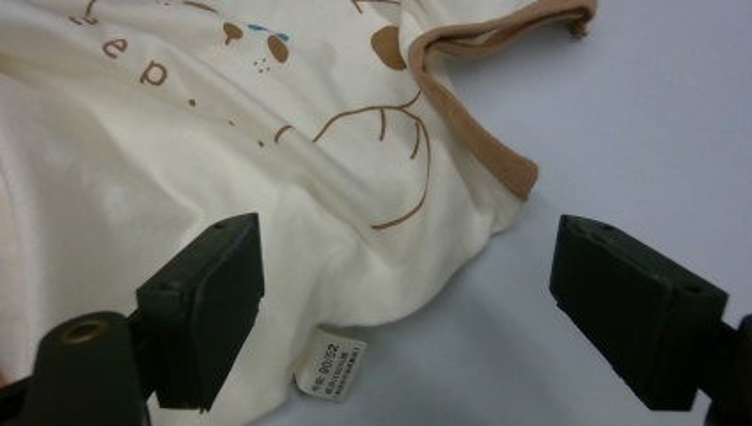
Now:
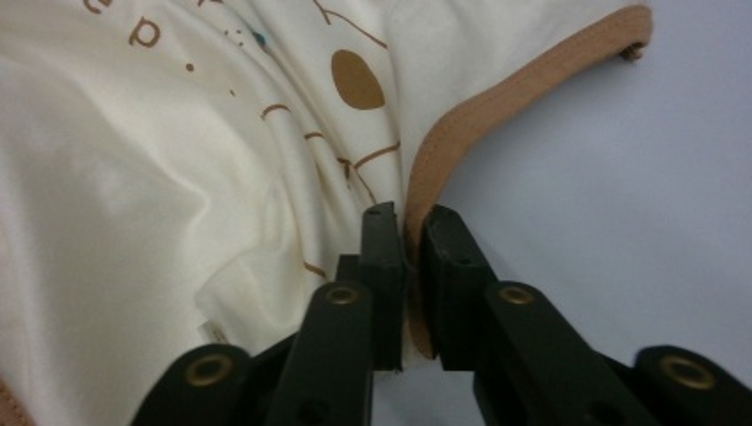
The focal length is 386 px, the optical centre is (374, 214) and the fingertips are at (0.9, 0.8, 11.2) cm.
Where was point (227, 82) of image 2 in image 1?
[227, 114]
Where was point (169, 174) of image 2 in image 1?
[167, 191]
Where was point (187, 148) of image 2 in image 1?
[189, 169]
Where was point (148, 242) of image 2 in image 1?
[144, 250]
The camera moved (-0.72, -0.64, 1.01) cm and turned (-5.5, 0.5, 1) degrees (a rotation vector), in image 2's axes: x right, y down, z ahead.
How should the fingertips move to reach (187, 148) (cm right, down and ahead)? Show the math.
Same point in image 1: (189, 169)
Lens distortion: small, but the shift is too small to rely on once the turn is undone
Depth by eye ≈ 12.9 cm
Right of the camera = (x - centre x) × depth / focal length = (187 - 374) × 12.9 / 386 = -6.2 cm
Down from the camera = (y - centre y) × depth / focal length = (148 - 214) × 12.9 / 386 = -2.2 cm
From the fingertips = (right, down, depth) - fingertips = (-6.2, -2.2, 12.9) - (0.9, 0.8, 11.2) = (-7.1, -3.0, 1.7) cm
Would the fingertips close on that exact spot? no
